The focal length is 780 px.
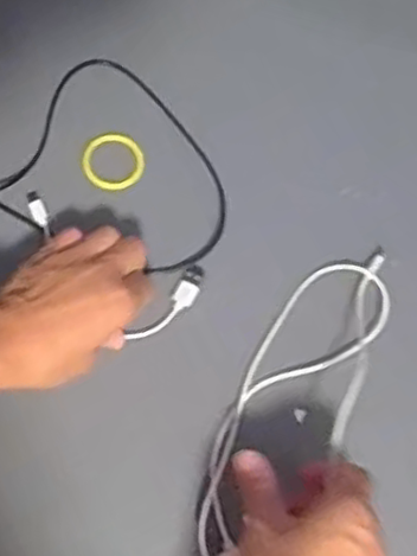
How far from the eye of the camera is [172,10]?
0.601 m

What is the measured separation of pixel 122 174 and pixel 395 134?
0.819 feet

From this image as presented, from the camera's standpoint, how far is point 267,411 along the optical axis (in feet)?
1.720

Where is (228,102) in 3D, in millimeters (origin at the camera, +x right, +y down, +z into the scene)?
(17, -148, 654)

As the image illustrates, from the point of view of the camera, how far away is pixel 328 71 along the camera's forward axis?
646mm

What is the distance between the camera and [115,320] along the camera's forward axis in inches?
18.07

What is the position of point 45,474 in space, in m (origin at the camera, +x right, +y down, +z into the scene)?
(-0.108, 0.127, 0.529)

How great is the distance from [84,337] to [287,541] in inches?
5.74

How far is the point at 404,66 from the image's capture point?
2.094 ft

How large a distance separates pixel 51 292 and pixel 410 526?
0.379m

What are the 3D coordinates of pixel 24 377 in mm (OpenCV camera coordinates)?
(-99, 53, 425)

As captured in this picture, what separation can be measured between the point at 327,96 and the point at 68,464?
1.168 ft

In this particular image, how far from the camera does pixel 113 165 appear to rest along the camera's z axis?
0.550 meters

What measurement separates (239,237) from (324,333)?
185mm

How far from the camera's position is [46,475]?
529mm

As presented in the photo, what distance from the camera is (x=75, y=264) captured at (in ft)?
1.536

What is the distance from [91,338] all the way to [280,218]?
293 mm

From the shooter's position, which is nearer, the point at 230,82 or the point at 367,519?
the point at 367,519

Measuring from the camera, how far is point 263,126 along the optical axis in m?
0.667
